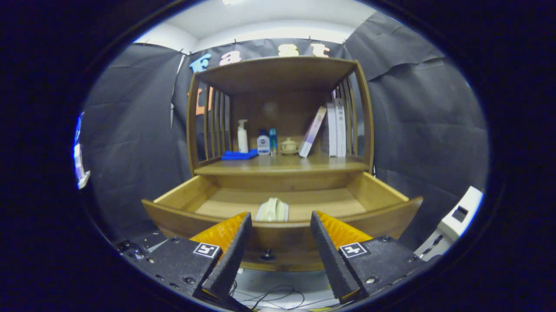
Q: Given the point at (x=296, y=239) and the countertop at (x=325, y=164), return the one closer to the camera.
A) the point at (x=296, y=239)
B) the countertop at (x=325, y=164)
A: A
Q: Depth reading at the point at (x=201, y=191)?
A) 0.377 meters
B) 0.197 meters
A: A
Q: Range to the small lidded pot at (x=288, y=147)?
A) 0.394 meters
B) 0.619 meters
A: B
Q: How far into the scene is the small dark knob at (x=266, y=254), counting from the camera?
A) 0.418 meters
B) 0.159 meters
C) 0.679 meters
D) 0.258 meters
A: B
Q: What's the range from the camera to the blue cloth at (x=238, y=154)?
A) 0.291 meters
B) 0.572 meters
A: B
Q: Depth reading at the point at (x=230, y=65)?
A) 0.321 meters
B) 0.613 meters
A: A
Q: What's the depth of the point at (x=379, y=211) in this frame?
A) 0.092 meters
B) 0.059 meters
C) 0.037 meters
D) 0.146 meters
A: D
